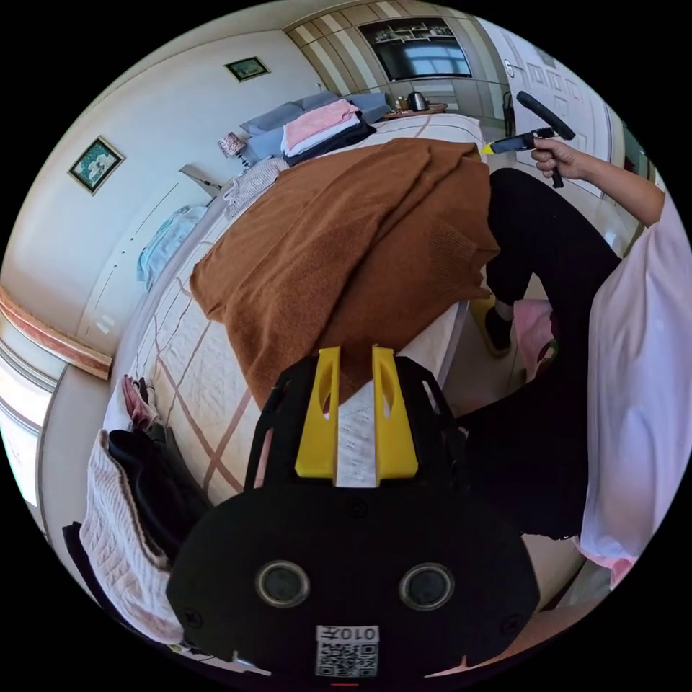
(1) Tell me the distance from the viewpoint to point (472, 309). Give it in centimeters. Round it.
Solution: Estimated at 77 centimeters.
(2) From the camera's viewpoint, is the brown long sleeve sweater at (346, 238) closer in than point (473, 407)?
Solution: Yes.
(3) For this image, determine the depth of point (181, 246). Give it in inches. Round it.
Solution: I'd say 43 inches.
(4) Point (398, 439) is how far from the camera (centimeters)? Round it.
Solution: 7 centimeters from the camera.
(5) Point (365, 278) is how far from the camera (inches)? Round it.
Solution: Its depth is about 8 inches.
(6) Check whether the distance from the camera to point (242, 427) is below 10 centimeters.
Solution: No.
